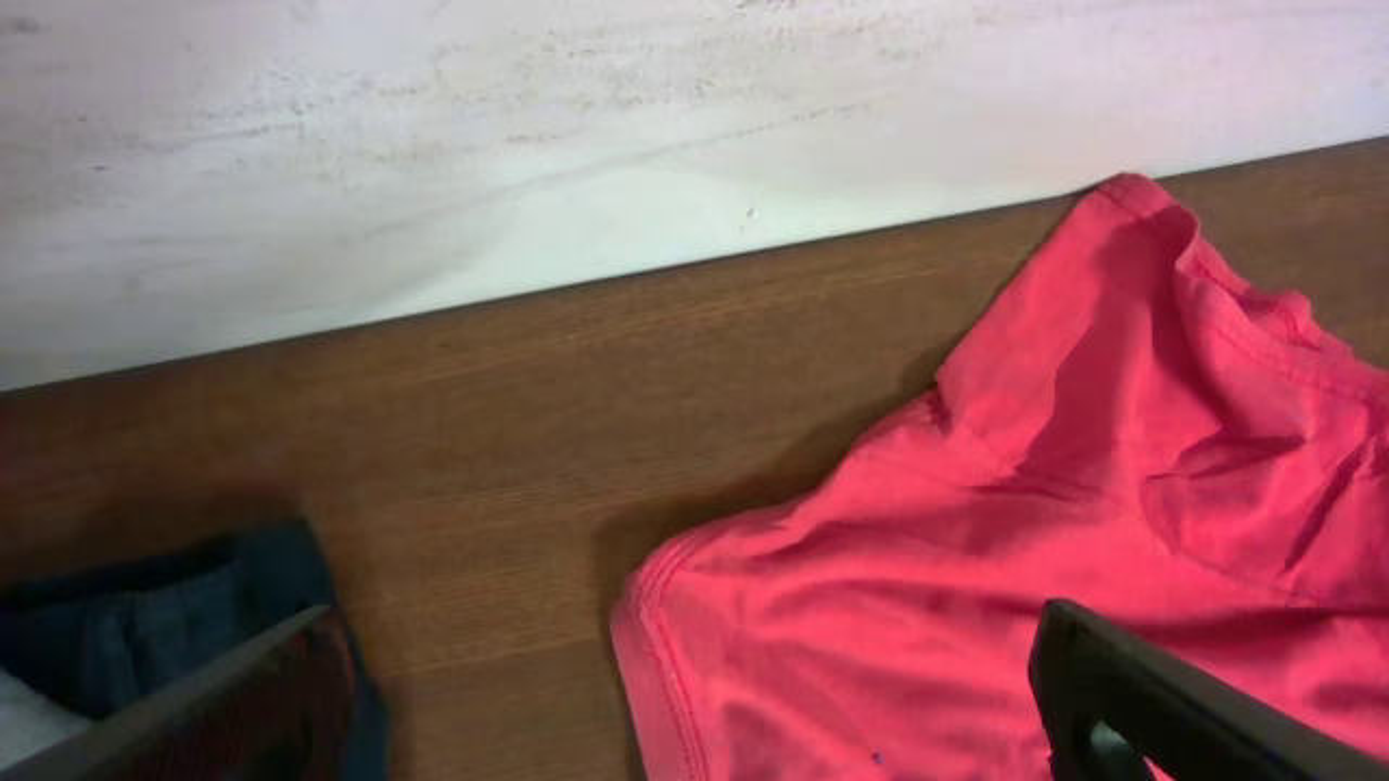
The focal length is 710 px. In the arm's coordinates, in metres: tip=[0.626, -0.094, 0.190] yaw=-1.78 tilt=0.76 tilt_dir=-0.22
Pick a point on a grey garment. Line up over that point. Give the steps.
Grey garment: at (40, 725)
Where the gripper would land: (689, 621)
Offset right in the image: about -0.193 m
Offset up in the image: about -0.032 m
Image right, in the arm's axes = (cos(yaw), sin(yaw)) = (cos(-1.78), sin(-1.78)) = (-0.208, -0.978)
Image up, in the arm's axes = (-sin(yaw), cos(yaw)) = (0.978, -0.208)
Move = offset right * image right + offset up * image up = -0.193 * (-0.208, -0.978) + (-0.032) * (0.978, -0.208) = (0.009, 0.195) m
Target = tip + move = (0.626, -0.094) + (0.009, 0.195) = (0.635, 0.101) m
Distance to move = sqrt(0.009^2 + 0.195^2) = 0.195 m
Already lined up (within 0.02 m)? 0.195 >= 0.02, so no
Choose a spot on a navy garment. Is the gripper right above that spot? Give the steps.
Navy garment: at (113, 628)
Where the gripper would land: (689, 621)
Offset right in the image: about -0.184 m
Offset up in the image: about -0.004 m
Image right, in the arm's axes = (cos(yaw), sin(yaw)) = (cos(-1.78), sin(-1.78)) = (-0.208, -0.978)
Image up, in the arm's axes = (-sin(yaw), cos(yaw)) = (0.978, -0.208)
Move = offset right * image right + offset up * image up = -0.184 * (-0.208, -0.978) + (-0.004) * (0.978, -0.208) = (0.034, 0.181) m
Target = tip + move = (0.626, -0.094) + (0.034, 0.181) = (0.660, 0.087) m
Distance to move = sqrt(0.034^2 + 0.181^2) = 0.184 m
Lined up (within 0.02 m)? 0.184 >= 0.02, so no
